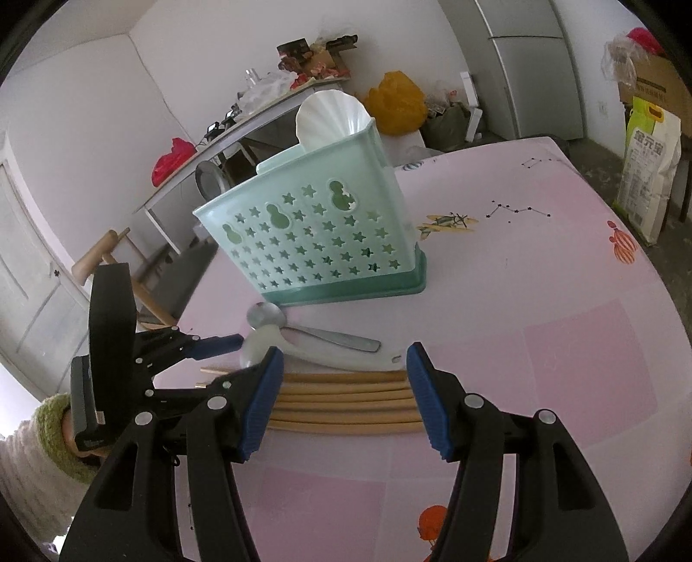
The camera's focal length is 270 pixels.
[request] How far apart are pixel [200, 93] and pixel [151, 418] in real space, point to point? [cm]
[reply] Around 268.1 centimetres.
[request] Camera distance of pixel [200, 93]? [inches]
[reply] I'd say 65.5 inches.
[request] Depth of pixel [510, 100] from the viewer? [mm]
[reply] Around 1053 millimetres.
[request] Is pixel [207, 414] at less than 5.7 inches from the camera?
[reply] Yep.
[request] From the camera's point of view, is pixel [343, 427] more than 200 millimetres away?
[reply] Nope.
